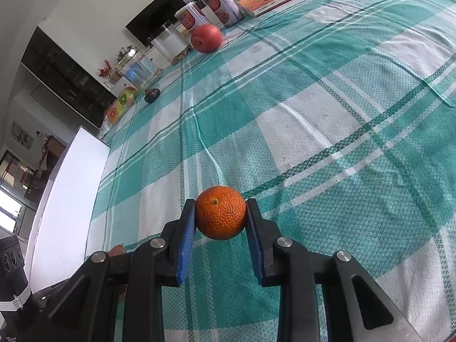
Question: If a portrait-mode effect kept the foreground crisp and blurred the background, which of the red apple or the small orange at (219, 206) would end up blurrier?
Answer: The red apple

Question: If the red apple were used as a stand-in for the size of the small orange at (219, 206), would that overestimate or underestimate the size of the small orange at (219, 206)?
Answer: Overestimate

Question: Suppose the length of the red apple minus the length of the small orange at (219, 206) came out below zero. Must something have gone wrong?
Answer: Yes

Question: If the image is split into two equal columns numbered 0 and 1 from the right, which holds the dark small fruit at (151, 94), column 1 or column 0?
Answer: Column 1

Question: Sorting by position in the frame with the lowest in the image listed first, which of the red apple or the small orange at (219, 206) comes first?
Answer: The small orange

